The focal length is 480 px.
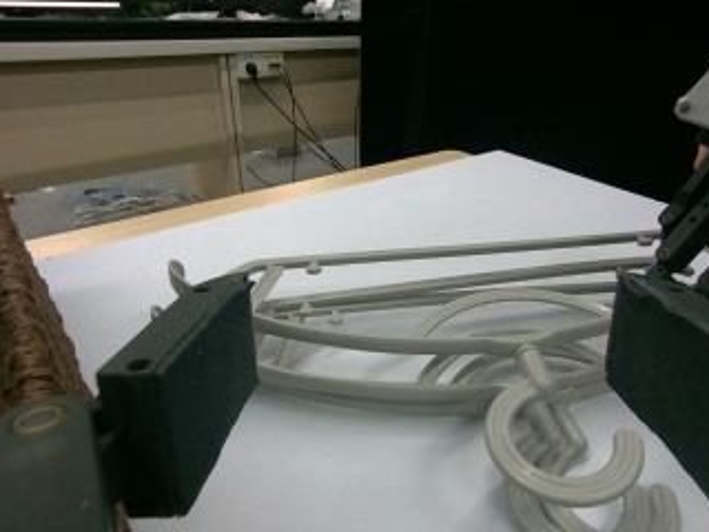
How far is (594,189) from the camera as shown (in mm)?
588

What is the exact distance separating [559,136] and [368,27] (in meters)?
0.65

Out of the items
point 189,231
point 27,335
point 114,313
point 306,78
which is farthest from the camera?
point 306,78

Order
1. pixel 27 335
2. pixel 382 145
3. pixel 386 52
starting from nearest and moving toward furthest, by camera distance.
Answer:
pixel 27 335
pixel 386 52
pixel 382 145

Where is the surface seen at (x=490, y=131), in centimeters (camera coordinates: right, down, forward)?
(38.9, -38.2, 134.0)

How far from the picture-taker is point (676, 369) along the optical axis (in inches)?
3.12

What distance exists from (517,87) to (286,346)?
1.14 meters

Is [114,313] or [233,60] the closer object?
[114,313]

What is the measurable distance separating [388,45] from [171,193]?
1263mm

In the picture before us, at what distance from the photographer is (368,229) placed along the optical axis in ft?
1.59

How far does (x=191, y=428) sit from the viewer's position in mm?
73

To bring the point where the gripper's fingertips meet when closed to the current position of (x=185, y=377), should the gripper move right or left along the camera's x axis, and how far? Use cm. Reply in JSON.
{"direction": "left", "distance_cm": 4.3}

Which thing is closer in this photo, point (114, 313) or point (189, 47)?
point (114, 313)

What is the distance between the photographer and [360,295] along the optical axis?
0.32 metres

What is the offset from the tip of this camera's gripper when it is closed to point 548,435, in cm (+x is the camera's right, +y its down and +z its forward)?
(8.0, 7.9, 12.5)

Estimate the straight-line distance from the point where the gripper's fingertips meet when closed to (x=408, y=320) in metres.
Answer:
0.24

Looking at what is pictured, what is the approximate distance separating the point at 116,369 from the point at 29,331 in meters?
0.10

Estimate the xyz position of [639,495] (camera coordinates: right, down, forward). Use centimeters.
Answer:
(13.6, 11.0, 21.7)

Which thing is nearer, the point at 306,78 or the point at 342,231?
the point at 342,231

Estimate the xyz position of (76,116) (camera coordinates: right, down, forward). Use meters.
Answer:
(-0.814, -0.441, 1.479)

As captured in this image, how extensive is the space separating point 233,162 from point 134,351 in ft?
5.91

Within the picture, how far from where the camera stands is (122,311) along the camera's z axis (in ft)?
1.19

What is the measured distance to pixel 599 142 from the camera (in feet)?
3.46

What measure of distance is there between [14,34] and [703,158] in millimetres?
1564

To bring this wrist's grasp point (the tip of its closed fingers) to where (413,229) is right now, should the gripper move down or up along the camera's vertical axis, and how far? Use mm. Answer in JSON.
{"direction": "up", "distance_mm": 45}

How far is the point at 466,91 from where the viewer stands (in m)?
1.38

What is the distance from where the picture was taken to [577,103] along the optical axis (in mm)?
1080
